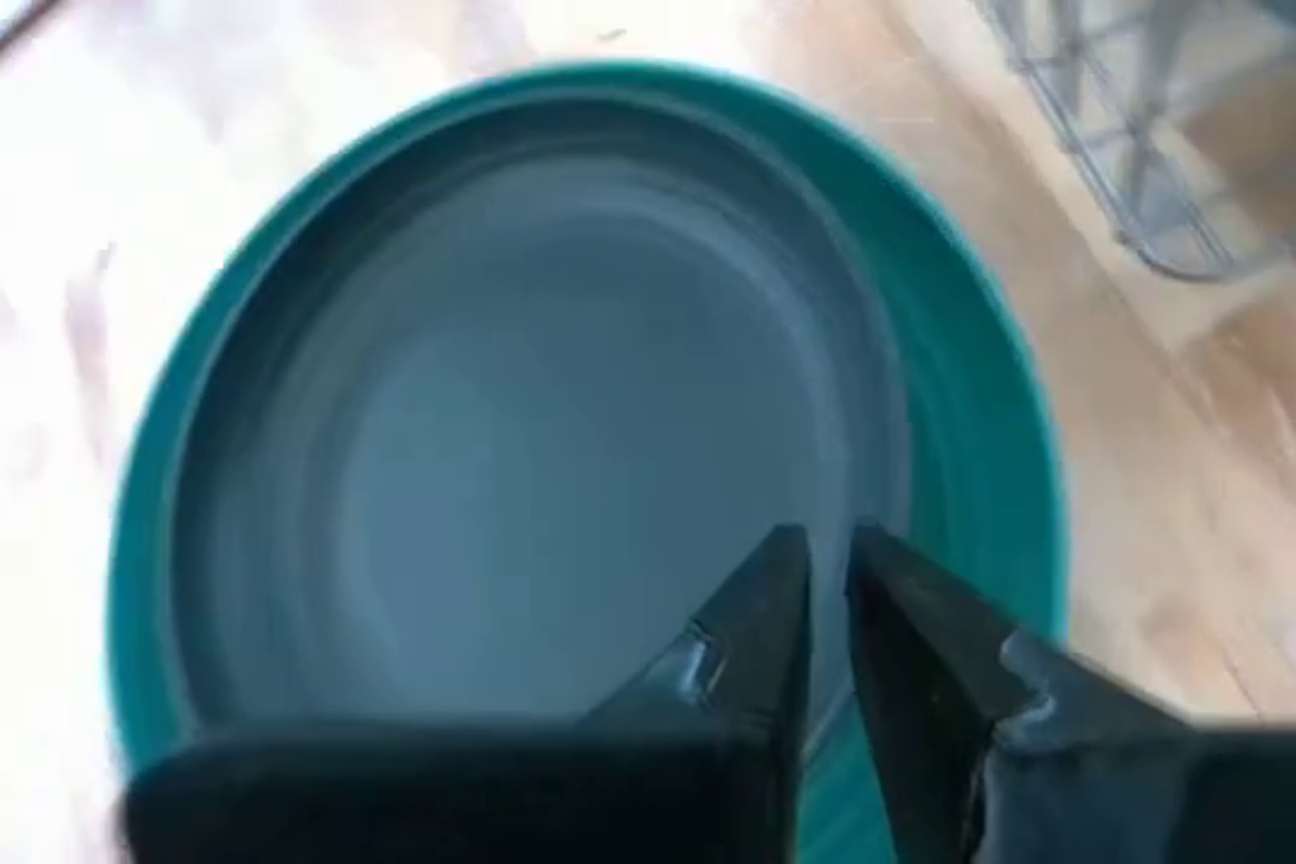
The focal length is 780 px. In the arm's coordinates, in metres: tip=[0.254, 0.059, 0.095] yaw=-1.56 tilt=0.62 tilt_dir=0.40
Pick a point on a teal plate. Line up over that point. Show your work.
Teal plate: at (987, 507)
Spot straight below the gripper: (903, 584)
Offset right in the image ≈ 0.022 m
Offset up in the image ≈ 0.018 m
Image right, in the arm's axes = (cos(yaw), sin(yaw)) = (cos(-1.56), sin(-1.56)) = (0.011, -1.000)
Image up, in the arm's axes = (-sin(yaw), cos(yaw)) = (1.000, 0.011)
Move = offset right × image right + offset up × image up = 0.022 × (0.011, -1.000) + 0.018 × (1.000, 0.011) = (0.018, -0.022) m
Target = tip + move = (0.254, 0.059) + (0.018, -0.022) = (0.272, 0.037) m
Length of the move = √(0.018² + (-0.022)²) = 0.028 m
Lined up already (within 0.02 m)? 0.028 ≥ 0.02, so no
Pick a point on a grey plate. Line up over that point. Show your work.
Grey plate: at (555, 382)
Spot straight below the gripper: (903, 584)
Offset right in the image ≈ -0.085 m
Offset up in the image ≈ 0.053 m
Image right, in the arm's axes = (cos(yaw), sin(yaw)) = (cos(-1.56), sin(-1.56)) = (0.011, -1.000)
Image up, in the arm's axes = (-sin(yaw), cos(yaw)) = (1.000, 0.011)
Move = offset right × image right + offset up × image up = -0.085 × (0.011, -1.000) + 0.053 × (1.000, 0.011) = (0.052, 0.086) m
Target = tip + move = (0.254, 0.059) + (0.052, 0.086) = (0.306, 0.145) m
Length of the move = √(0.052² + 0.086²) = 0.100 m
Lined up already (within 0.02 m)? 0.100 ≥ 0.02, so no
